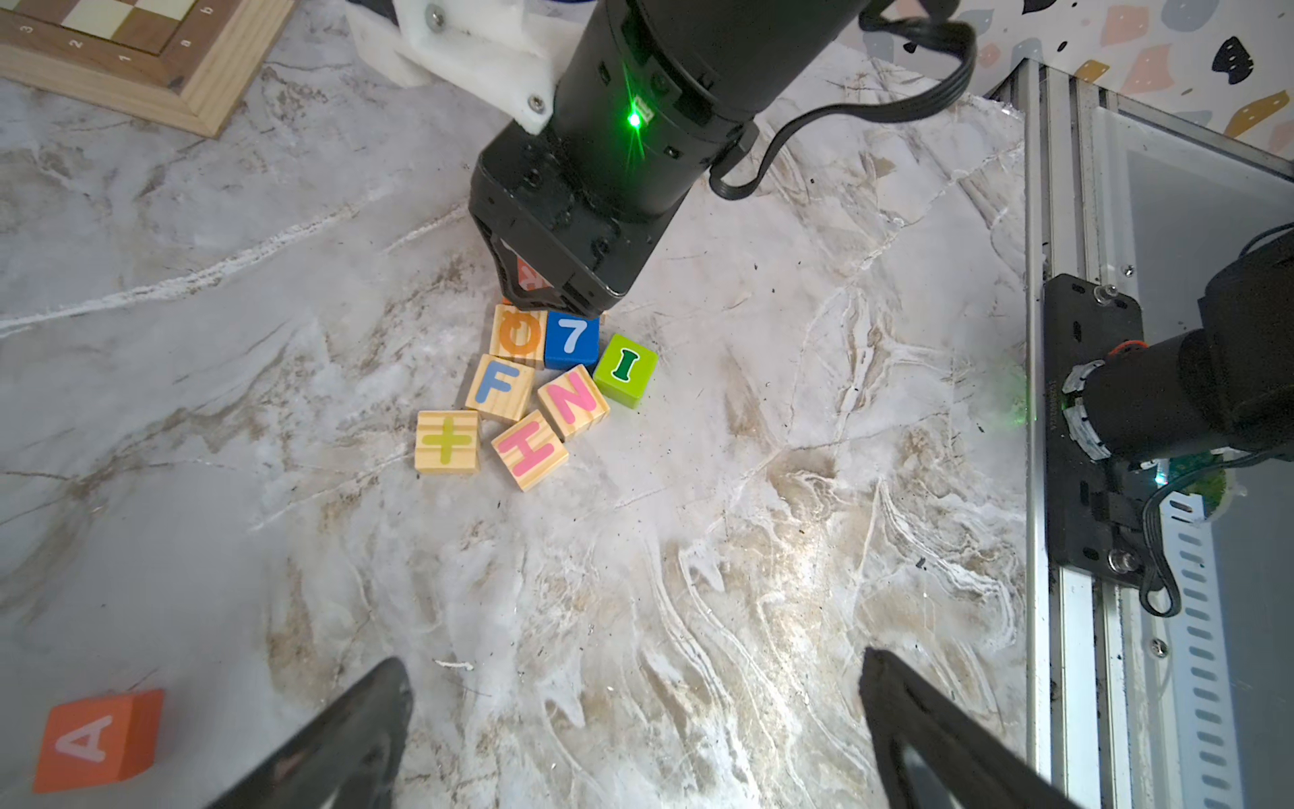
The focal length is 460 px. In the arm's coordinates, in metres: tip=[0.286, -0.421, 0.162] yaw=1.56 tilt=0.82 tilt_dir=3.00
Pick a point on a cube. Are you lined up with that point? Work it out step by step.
Cube: pixel (627, 363)
Where the gripper would land, going straight down: (601, 627)
Offset right in the image: about 0.010 m
Offset up in the image: about 0.128 m
Image right, in the arm's axes = (cos(yaw), sin(yaw)) = (cos(1.56), sin(1.56)) = (0.011, 1.000)
Image up, in the arm's axes = (-sin(yaw), cos(yaw)) = (-1.000, 0.011)
Move = offset right * image right + offset up * image up = 0.010 * (0.011, 1.000) + 0.128 * (-1.000, 0.011) = (-0.128, 0.011) m
Goal = tip + move = (0.286, -0.421) + (-0.128, 0.011) = (0.158, -0.410) m
Distance to move = sqrt((-0.128)^2 + 0.011^2) = 0.128 m
Lined up (within 0.02 m)? 0.128 >= 0.02, so no
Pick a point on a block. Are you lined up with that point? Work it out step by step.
Block: pixel (532, 450)
Where the gripper would land, going straight down: (601, 627)
Offset right in the image: about -0.039 m
Offset up in the image: about 0.082 m
Image right, in the arm's axes = (cos(yaw), sin(yaw)) = (cos(1.56), sin(1.56)) = (0.011, 1.000)
Image up, in the arm's axes = (-sin(yaw), cos(yaw)) = (-1.000, 0.011)
Move = offset right * image right + offset up * image up = -0.039 * (0.011, 1.000) + 0.082 * (-1.000, 0.011) = (-0.082, -0.038) m
Goal = tip + move = (0.286, -0.421) + (-0.082, -0.038) = (0.204, -0.459) m
Distance to move = sqrt((-0.082)^2 + (-0.038)^2) = 0.090 m
Lined up (within 0.02 m)? 0.090 >= 0.02, so no
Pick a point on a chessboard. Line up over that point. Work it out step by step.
Chessboard: pixel (164, 60)
Where the gripper would land, going straight down: (601, 627)
Offset right in the image: about -0.247 m
Offset up in the image: about 0.274 m
Image right, in the arm's axes = (cos(yaw), sin(yaw)) = (cos(1.56), sin(1.56)) = (0.011, 1.000)
Image up, in the arm's axes = (-sin(yaw), cos(yaw)) = (-1.000, 0.011)
Move = offset right * image right + offset up * image up = -0.247 * (0.011, 1.000) + 0.274 * (-1.000, 0.011) = (-0.277, -0.244) m
Goal = tip + move = (0.286, -0.421) + (-0.277, -0.244) = (0.009, -0.665) m
Distance to move = sqrt((-0.277)^2 + (-0.244)^2) = 0.369 m
Lined up to begin with (within 0.02 m)? 0.369 >= 0.02, so no
